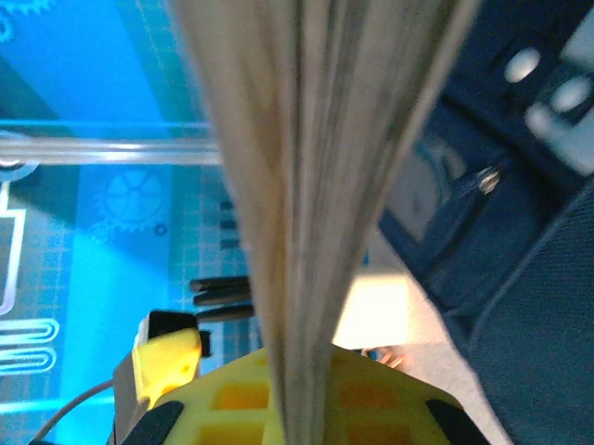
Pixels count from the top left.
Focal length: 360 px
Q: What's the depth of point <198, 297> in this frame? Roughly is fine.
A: I'd say 533 millimetres.
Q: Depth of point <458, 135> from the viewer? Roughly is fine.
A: 245 millimetres, roughly.
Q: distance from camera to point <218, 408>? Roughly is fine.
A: I'd say 64 millimetres.
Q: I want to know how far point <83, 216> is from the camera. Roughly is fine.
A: It's about 745 millimetres away.
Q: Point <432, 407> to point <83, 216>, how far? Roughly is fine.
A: 829 millimetres or so.
